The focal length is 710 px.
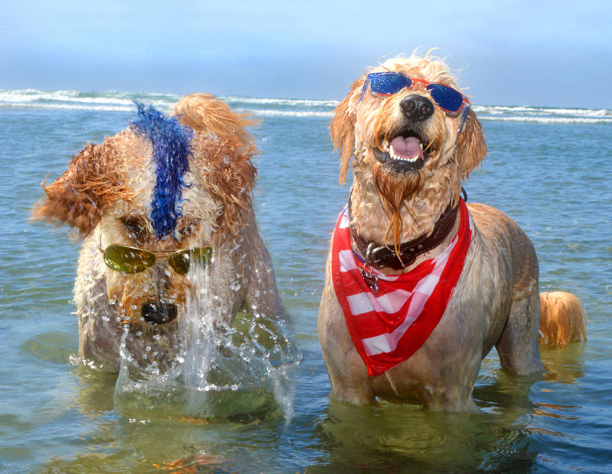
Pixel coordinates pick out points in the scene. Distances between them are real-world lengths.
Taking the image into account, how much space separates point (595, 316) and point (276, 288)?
308 cm

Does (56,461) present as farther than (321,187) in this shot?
No

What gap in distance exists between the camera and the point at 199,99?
16.0ft

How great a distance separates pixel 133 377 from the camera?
14.7ft

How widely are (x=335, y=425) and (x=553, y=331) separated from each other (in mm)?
2394

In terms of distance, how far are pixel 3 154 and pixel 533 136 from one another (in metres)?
21.6

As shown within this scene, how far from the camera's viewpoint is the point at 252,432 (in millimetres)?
4238

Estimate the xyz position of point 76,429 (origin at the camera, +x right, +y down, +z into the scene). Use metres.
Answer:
(-1.34, 1.13, 4.14)

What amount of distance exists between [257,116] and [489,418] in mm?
2875

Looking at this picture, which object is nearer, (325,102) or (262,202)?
(262,202)

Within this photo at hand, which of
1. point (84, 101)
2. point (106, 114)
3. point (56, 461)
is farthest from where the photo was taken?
point (84, 101)

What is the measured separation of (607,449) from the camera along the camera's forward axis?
4117 mm

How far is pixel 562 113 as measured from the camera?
51.0 m

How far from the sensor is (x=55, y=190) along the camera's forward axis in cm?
380

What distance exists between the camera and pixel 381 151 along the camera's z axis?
3568mm

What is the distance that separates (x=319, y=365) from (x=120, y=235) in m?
2.03

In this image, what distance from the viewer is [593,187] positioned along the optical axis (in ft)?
45.5

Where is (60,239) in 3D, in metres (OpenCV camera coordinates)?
(-2.77, 0.03, 7.98)

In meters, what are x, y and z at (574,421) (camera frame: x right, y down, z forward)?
(1.72, 1.18, 4.54)

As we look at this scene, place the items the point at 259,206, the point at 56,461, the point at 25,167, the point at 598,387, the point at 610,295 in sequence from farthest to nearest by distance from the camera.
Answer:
the point at 25,167
the point at 259,206
the point at 610,295
the point at 598,387
the point at 56,461

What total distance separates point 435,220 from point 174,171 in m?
1.46

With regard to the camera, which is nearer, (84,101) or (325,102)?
(84,101)

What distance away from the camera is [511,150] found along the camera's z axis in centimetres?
2205
